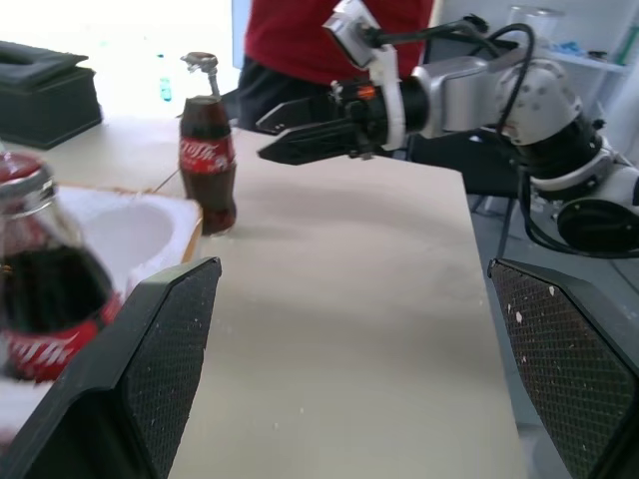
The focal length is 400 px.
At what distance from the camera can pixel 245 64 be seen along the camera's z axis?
2.889 feet

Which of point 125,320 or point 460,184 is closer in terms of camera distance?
point 125,320

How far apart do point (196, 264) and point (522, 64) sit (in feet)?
1.020

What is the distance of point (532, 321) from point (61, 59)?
2.211ft

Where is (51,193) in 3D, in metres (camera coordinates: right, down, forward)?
(-0.112, -0.020, 0.165)

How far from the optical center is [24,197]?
15.6 centimetres

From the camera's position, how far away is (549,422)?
0.076m

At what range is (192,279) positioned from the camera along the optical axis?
0.276 ft

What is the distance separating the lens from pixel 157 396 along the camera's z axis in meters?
0.066

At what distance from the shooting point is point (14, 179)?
152mm

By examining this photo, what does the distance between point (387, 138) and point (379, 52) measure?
6.6 centimetres

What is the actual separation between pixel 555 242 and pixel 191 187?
0.350 meters

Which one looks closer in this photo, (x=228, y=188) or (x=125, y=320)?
(x=125, y=320)

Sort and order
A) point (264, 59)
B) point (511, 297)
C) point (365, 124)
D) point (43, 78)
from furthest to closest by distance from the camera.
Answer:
point (264, 59)
point (43, 78)
point (365, 124)
point (511, 297)

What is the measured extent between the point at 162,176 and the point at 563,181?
17.60 inches

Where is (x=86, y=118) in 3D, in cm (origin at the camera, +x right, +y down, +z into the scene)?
(-34.7, -18.4, 58.6)

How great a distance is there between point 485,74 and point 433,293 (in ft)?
0.669

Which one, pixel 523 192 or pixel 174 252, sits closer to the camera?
pixel 174 252

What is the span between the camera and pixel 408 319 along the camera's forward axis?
0.360 m

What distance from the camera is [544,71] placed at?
305mm

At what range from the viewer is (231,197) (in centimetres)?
41.6

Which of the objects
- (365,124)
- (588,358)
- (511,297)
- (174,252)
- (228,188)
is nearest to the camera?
(588,358)

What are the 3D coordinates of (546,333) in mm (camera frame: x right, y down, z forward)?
(45, 18, 77)
